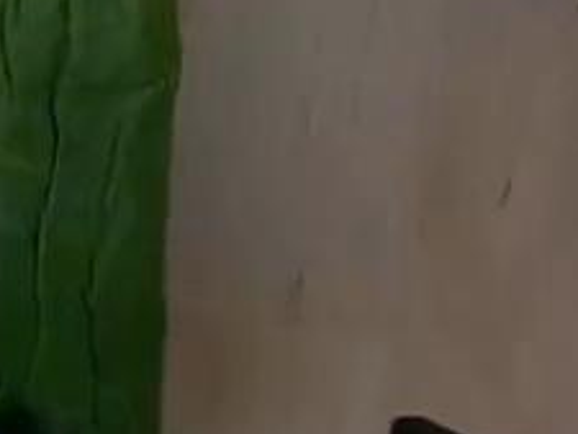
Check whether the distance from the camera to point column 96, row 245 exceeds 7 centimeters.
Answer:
yep
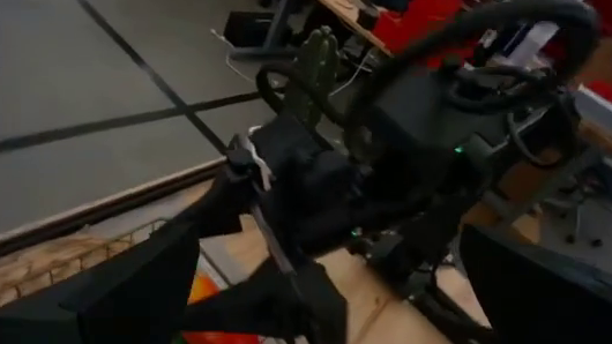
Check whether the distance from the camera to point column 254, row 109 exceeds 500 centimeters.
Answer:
nope
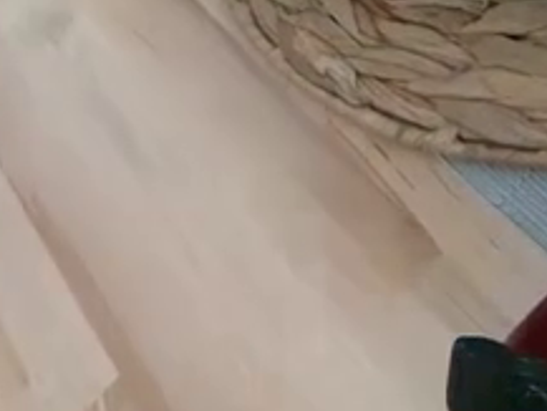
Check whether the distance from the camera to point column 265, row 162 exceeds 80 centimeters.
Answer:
nope
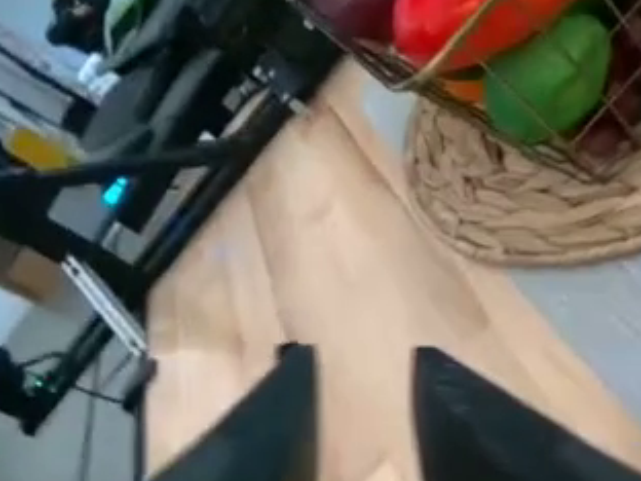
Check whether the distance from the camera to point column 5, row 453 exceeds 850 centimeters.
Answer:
nope
